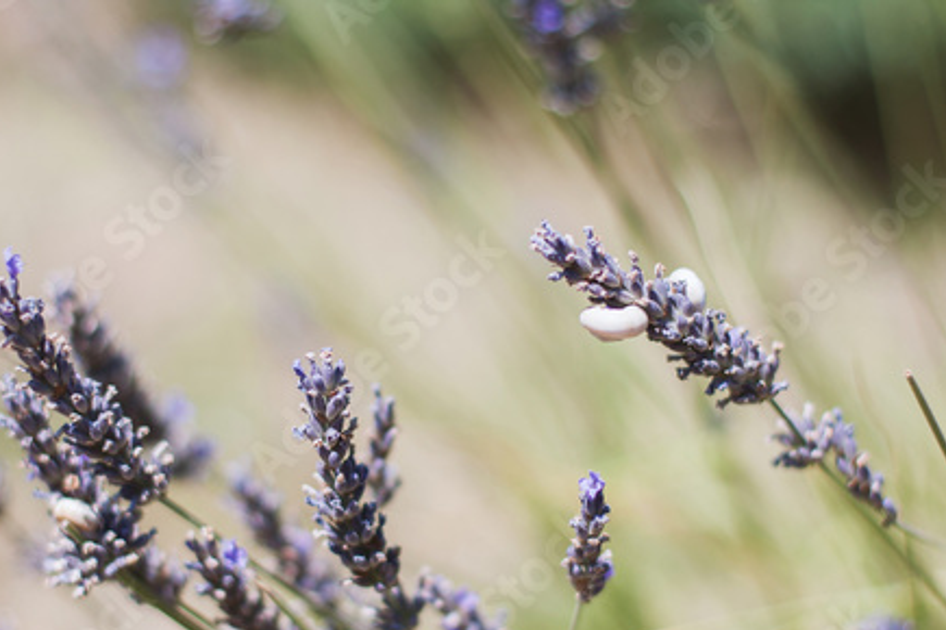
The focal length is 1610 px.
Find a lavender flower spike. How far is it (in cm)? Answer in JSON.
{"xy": [349, 492], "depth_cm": 29.8}
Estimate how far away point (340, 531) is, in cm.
30.3
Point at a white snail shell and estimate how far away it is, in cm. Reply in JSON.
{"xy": [614, 322], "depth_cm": 27.7}
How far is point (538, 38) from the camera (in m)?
0.433
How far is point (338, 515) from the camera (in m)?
0.299
